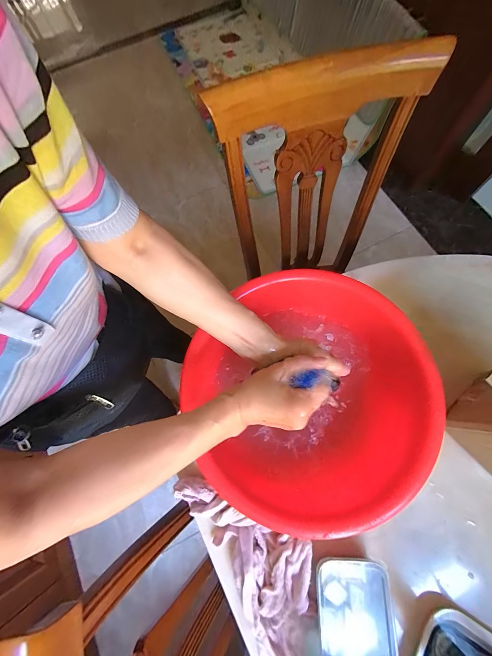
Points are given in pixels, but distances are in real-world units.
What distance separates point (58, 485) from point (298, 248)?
736mm

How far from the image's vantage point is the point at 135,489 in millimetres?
255

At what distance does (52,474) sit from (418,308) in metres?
0.679

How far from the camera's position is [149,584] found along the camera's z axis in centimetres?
110.3

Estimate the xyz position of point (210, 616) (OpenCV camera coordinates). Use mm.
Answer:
(-69, 560, 517)

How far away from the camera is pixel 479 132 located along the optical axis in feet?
4.674

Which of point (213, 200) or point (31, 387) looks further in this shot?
point (213, 200)

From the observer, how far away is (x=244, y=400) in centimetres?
31.4

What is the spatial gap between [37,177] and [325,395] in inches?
13.11

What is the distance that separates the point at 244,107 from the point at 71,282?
1.412 ft

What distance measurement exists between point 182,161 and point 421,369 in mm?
1900

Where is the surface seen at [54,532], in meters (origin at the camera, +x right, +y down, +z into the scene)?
(-0.156, 0.167, 0.218)

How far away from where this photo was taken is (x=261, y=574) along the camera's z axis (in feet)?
1.381

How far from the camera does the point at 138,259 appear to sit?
0.309 m

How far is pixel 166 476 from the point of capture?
27.8 centimetres

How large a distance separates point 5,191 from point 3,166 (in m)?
0.015

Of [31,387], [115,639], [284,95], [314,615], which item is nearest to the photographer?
[31,387]

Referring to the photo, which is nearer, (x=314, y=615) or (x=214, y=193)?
(x=314, y=615)

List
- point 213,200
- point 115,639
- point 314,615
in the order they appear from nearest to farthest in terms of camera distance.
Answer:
1. point 314,615
2. point 115,639
3. point 213,200

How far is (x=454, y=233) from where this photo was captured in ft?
5.078

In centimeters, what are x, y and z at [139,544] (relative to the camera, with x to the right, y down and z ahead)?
(-17.4, 35.4, 43.6)

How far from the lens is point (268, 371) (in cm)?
32.3

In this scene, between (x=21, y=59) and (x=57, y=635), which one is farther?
(x=57, y=635)
